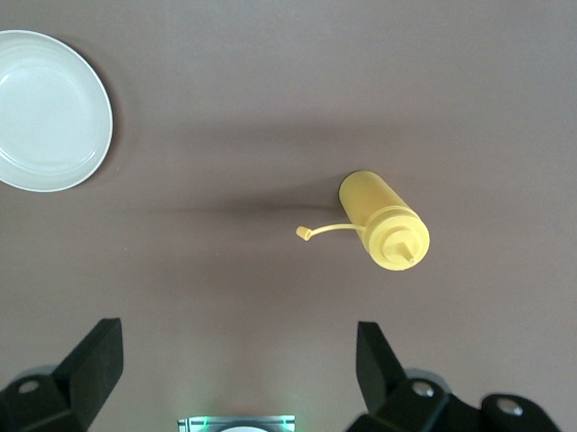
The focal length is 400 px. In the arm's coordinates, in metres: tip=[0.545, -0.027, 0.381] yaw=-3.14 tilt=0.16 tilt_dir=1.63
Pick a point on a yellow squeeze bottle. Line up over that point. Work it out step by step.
Yellow squeeze bottle: at (394, 236)
Spot straight below the gripper: (255, 153)
Offset right in the image ≈ 0.135 m
Offset up in the image ≈ -0.050 m
Image right, in the arm's axes = (cos(yaw), sin(yaw)) = (cos(-3.14), sin(-3.14)) = (-1.000, -0.002)
Image up, in the arm's axes = (-sin(yaw), cos(yaw)) = (0.002, -1.000)
Move = offset right * image right + offset up * image up = 0.135 * (-1.000, -0.002) + (-0.050) * (0.002, -1.000) = (-0.135, 0.050) m
New position = tip + move = (0.545, -0.027) + (-0.135, 0.050) = (0.410, 0.023) m
Length of the move = sqrt((-0.135)^2 + 0.050^2) = 0.144 m
Lined up to begin with (within 0.02 m)? 0.144 >= 0.02, so no
